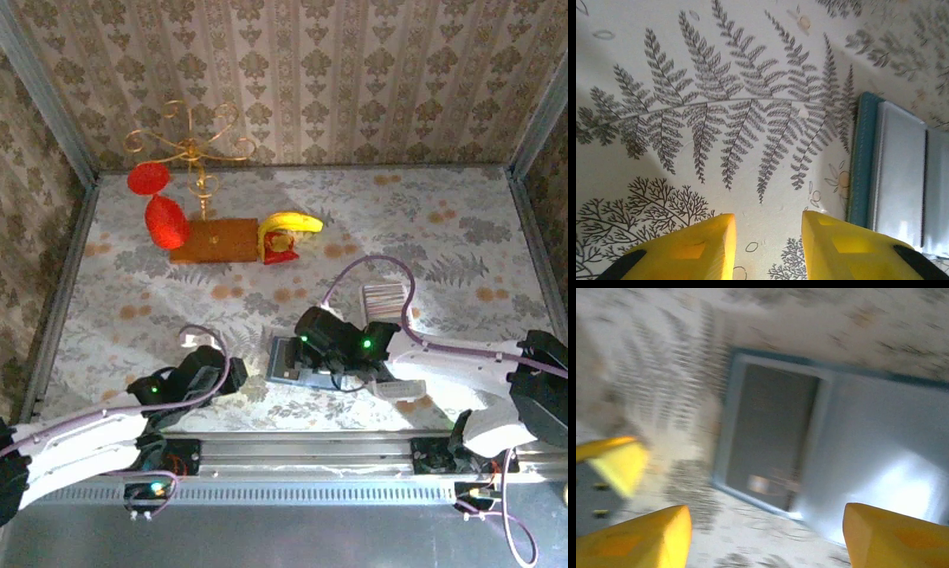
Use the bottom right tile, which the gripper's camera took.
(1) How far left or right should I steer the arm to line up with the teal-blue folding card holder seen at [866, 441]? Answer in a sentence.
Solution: That's 54 millimetres to the right.
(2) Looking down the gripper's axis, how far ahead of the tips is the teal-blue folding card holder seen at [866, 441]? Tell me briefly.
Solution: Estimated 49 millimetres.
